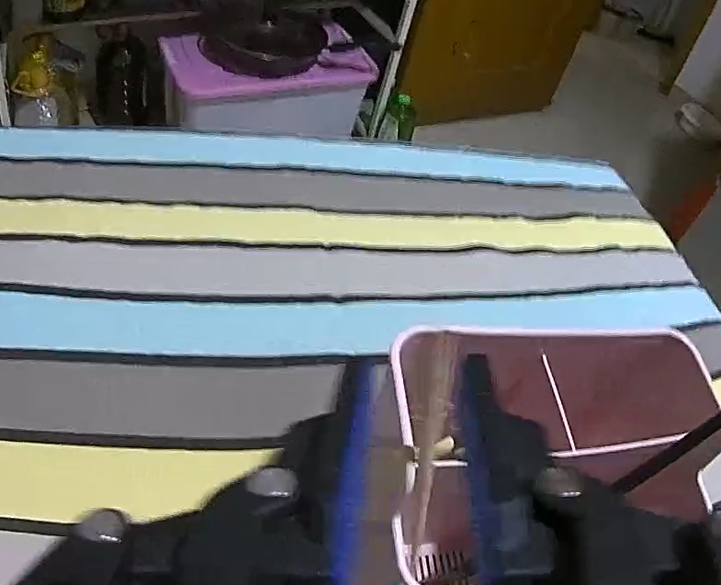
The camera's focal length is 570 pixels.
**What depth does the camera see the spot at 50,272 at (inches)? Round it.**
13 in

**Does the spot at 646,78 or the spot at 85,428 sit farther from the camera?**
the spot at 646,78

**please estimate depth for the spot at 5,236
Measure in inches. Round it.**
14 in

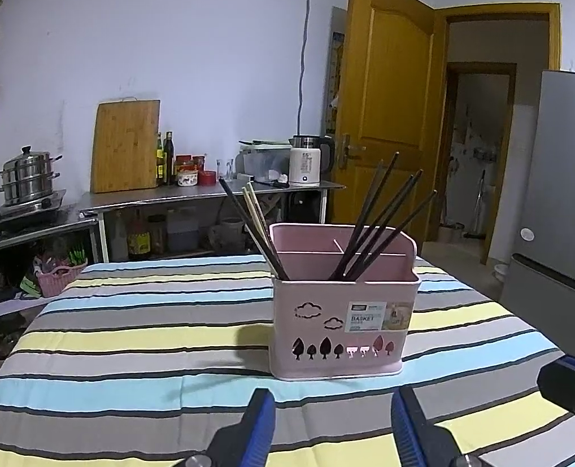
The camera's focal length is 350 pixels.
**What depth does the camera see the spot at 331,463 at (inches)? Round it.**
9 in

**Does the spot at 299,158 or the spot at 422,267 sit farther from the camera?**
the spot at 299,158

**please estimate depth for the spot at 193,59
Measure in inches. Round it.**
62 in

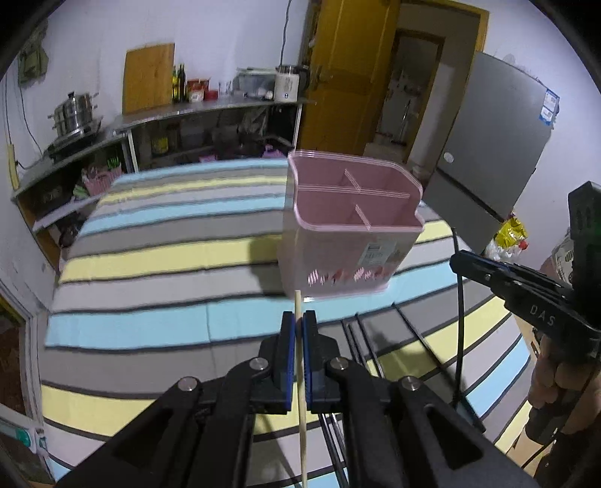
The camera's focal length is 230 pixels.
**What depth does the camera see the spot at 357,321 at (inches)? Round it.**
10 in

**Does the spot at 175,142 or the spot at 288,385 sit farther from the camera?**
the spot at 175,142

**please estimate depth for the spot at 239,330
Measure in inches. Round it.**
9 in

